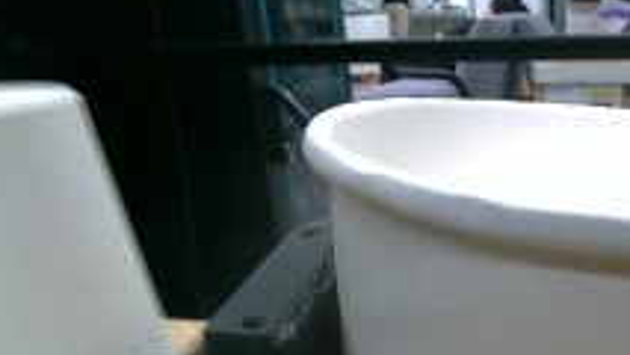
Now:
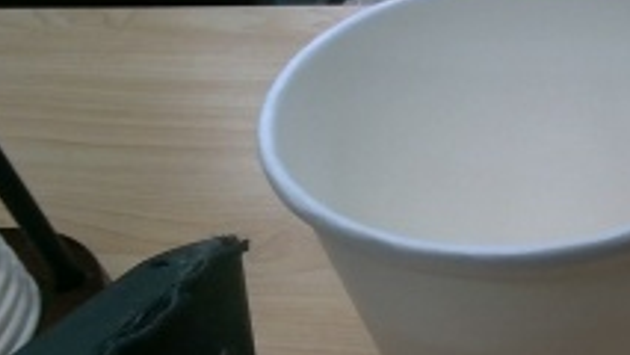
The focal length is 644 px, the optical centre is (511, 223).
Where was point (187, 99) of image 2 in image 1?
out of view
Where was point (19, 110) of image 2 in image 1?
out of view
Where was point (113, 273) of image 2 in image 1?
out of view
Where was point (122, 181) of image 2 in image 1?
out of view
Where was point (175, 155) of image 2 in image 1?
out of view
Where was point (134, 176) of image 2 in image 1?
out of view
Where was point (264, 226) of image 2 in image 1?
out of view
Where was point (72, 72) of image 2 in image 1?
out of view
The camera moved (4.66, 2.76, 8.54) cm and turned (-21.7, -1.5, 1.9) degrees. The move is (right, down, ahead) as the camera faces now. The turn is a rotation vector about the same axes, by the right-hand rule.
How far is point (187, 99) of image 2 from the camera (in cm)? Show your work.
Same point in image 1: out of view, so can't triangulate
Depth ≈ 28.3 cm
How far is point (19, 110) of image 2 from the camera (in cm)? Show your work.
Same point in image 1: out of view, so can't triangulate
Depth ≈ 28.7 cm
